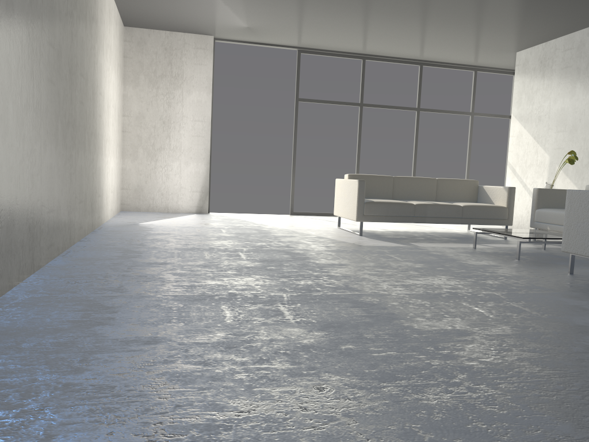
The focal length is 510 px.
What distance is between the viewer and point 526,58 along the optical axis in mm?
7055

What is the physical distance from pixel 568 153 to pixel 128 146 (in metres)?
5.59

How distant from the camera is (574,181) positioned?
242 inches

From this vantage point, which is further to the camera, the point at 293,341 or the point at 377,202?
the point at 377,202

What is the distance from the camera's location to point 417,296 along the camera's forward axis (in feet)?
8.75

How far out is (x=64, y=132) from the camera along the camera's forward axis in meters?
3.44

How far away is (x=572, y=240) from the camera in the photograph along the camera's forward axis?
349 centimetres

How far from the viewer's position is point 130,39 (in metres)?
6.91

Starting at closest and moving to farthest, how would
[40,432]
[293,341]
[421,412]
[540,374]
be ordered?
1. [40,432]
2. [421,412]
3. [540,374]
4. [293,341]

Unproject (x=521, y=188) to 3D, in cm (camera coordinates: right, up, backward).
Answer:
(316, 45, -708)

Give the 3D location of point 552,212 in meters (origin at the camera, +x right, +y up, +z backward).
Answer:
(2.69, 0.09, -5.32)

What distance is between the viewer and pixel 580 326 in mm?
2241

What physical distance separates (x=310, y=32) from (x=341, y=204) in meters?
2.50

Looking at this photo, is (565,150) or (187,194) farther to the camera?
(187,194)

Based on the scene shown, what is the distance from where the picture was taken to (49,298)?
228 centimetres

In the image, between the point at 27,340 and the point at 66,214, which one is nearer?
the point at 27,340

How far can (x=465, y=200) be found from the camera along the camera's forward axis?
247 inches

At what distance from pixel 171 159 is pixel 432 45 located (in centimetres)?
397

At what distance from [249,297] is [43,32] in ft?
6.23

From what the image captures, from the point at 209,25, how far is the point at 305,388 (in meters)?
6.13

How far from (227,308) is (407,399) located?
1060mm

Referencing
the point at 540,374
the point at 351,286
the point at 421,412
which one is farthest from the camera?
the point at 351,286

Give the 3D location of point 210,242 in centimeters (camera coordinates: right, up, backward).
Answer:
(-71, -18, -436)
